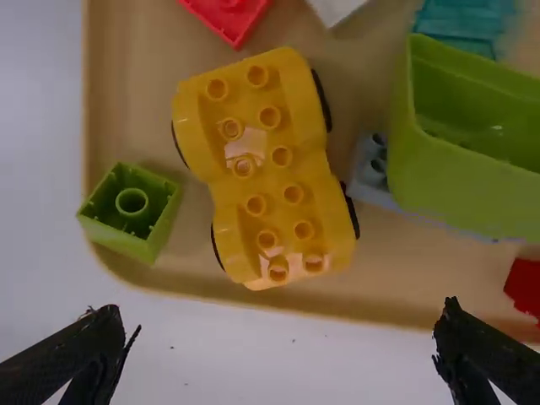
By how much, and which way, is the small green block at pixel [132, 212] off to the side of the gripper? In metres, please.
Left: 0.068 m
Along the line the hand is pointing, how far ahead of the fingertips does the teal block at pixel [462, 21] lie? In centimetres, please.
8.1 cm
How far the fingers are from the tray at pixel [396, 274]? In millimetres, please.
100 mm
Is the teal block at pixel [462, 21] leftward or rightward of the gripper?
Right
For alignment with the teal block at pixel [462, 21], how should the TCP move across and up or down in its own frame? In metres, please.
Right: 0.075 m and up: 0.082 m
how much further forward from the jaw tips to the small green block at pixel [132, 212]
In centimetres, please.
6.7 cm
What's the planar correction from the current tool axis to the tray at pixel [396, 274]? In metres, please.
Right: 0.063 m and down: 0.036 m
